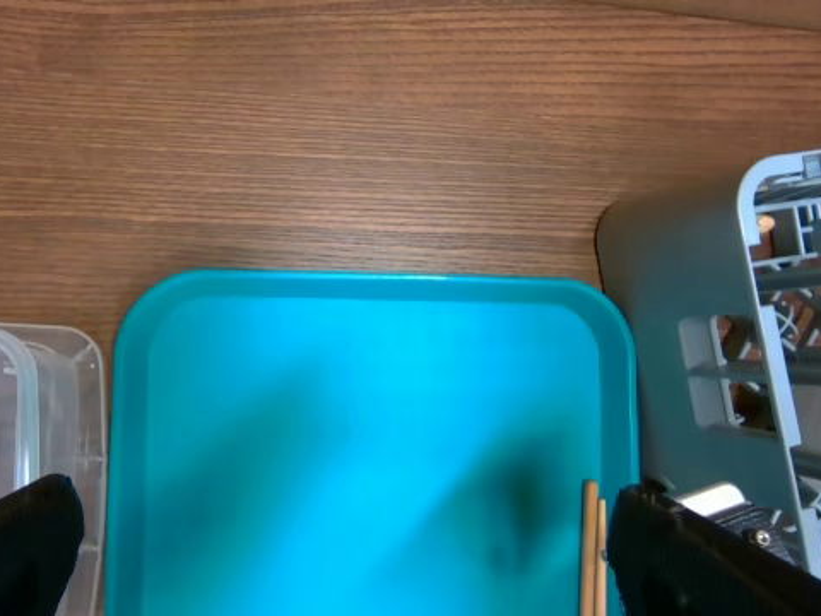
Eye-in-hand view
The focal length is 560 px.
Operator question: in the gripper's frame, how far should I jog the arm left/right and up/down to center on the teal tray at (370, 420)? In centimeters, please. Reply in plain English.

The sideways and vertical offset from the gripper's axis to the teal tray at (370, 420) is 1.4 centimeters to the right and 12.7 centimeters down.

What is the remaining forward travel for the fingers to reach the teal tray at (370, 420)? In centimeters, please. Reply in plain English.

The gripper's remaining advance to be level with the teal tray at (370, 420) is 19.0 centimeters.

